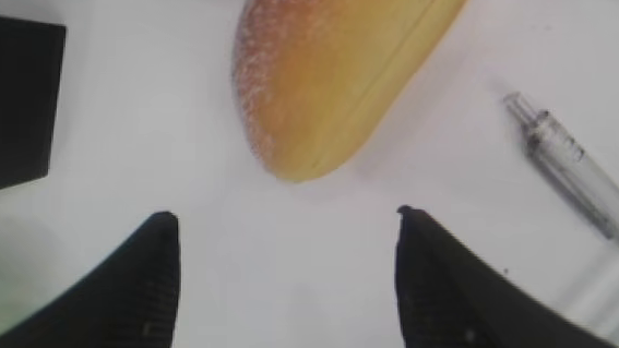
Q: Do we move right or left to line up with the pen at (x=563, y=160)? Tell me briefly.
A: Right, I think.
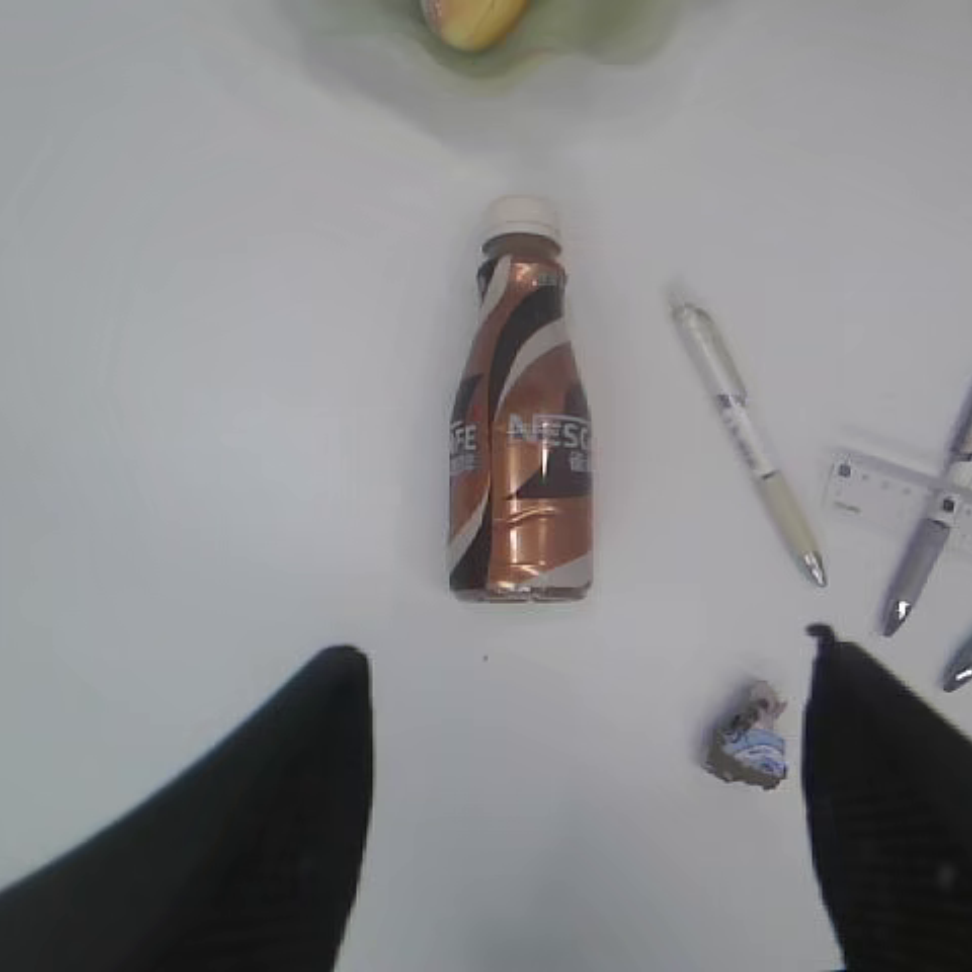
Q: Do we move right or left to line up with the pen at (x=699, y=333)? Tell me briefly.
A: Right, I think.
